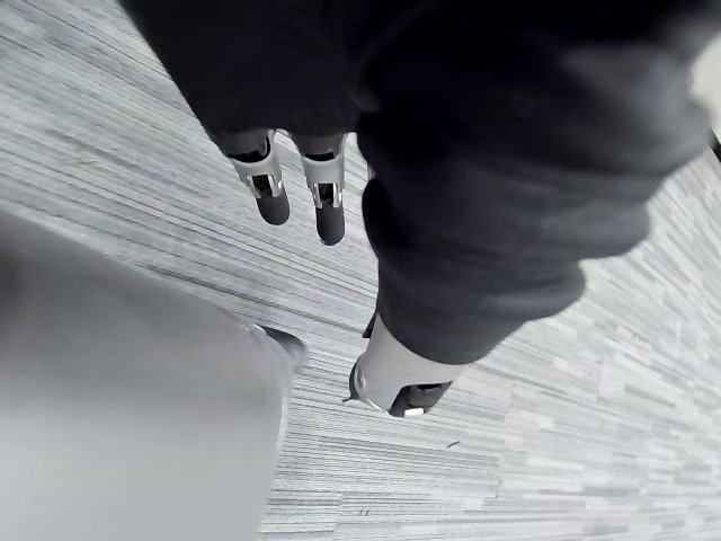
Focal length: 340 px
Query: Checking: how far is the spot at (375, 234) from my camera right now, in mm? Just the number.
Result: 88
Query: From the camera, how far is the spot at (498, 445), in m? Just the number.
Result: 0.922
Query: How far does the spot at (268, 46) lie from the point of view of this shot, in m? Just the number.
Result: 0.070
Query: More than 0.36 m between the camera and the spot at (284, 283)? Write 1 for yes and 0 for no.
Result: 1
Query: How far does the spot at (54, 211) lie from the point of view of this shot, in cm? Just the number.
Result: 45.5
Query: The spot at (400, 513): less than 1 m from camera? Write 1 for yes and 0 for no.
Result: 1
